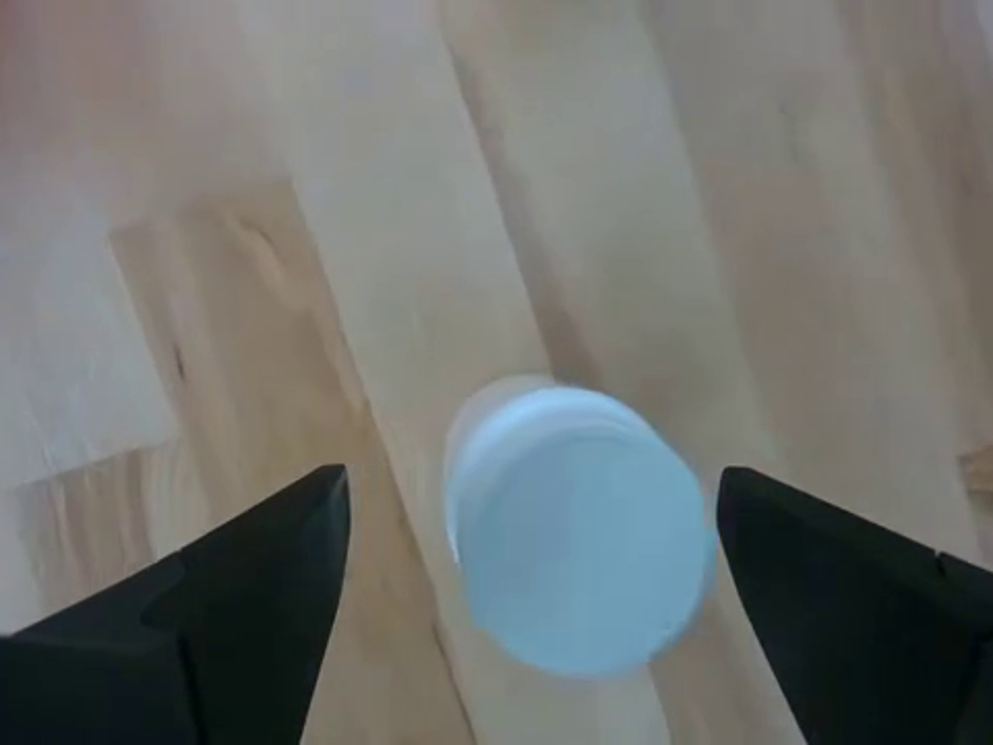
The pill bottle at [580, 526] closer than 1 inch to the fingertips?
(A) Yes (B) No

A

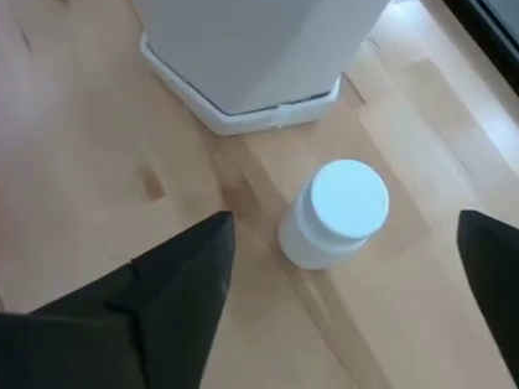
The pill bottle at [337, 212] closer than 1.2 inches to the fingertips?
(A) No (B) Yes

A

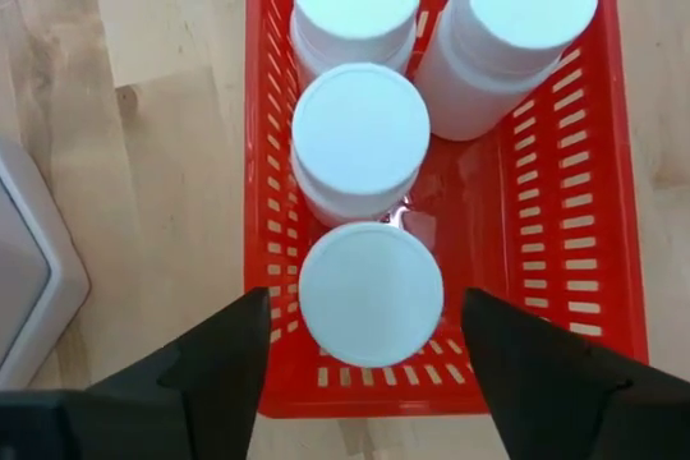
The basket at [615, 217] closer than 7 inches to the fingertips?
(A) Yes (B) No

A

